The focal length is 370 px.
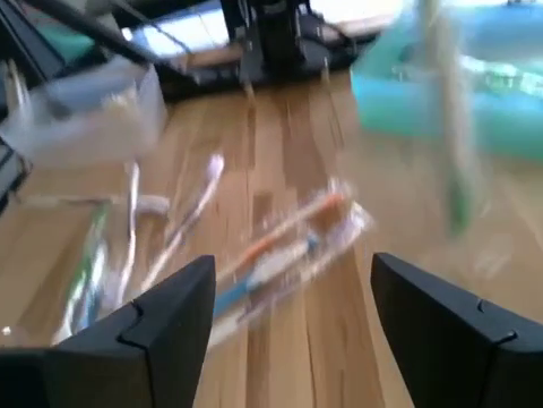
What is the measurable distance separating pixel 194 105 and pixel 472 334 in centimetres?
51.1

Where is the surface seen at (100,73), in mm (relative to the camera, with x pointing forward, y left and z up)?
(501, 238, 181)

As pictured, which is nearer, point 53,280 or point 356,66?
point 53,280

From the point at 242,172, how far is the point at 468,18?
0.336 metres

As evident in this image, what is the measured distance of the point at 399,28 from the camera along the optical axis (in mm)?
452

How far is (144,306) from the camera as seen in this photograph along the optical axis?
0.233 feet

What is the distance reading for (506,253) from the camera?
0.276 metres

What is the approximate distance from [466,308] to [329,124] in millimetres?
380

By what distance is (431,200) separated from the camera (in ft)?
1.066

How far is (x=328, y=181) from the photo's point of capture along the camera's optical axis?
0.365m

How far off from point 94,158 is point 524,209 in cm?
46.7

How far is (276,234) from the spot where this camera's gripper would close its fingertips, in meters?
0.218

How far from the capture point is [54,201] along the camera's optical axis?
0.423 metres

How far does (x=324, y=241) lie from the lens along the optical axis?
31.3 cm

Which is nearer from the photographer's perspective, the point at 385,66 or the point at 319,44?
the point at 385,66

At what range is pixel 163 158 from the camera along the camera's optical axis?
450 mm

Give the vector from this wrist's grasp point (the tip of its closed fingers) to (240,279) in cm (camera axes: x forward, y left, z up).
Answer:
(19.1, 3.4, -4.3)

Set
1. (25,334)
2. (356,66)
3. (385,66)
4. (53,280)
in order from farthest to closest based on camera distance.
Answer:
(385,66) > (356,66) > (53,280) > (25,334)

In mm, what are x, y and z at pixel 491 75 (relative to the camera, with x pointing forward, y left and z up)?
(398, -238, 139)

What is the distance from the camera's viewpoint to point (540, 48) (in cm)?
42.3

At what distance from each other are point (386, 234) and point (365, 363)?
11.0 cm

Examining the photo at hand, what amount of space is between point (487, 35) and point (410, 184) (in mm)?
248

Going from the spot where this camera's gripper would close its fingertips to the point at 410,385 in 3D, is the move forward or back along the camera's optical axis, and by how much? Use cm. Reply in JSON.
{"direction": "back", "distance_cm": 2.3}

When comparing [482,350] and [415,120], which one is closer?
[482,350]

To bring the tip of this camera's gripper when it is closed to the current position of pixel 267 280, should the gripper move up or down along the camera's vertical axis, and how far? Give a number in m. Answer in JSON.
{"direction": "down", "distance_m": 0.043}

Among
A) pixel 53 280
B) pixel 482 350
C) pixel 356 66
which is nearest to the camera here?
pixel 482 350

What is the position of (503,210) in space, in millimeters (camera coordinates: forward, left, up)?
(303, -191, -5)
